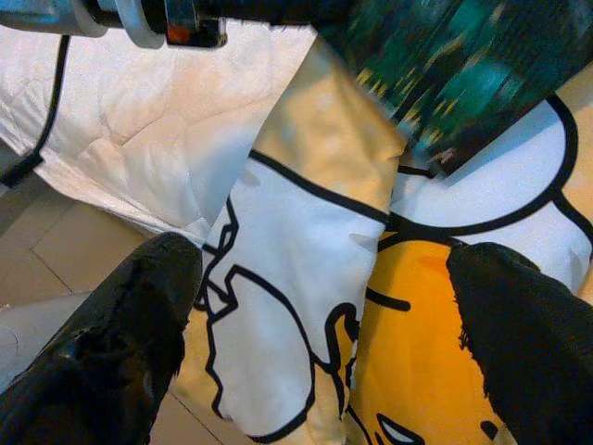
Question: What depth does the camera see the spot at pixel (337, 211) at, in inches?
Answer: 8.4 in.

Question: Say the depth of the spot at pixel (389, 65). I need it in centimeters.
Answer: 20.1 cm.

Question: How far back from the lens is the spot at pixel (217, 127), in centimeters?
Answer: 35.0 cm.

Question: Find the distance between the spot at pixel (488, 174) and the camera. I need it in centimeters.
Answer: 20.7 cm.

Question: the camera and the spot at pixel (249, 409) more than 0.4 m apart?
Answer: No.

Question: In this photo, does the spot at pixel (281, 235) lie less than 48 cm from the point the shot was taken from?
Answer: Yes.

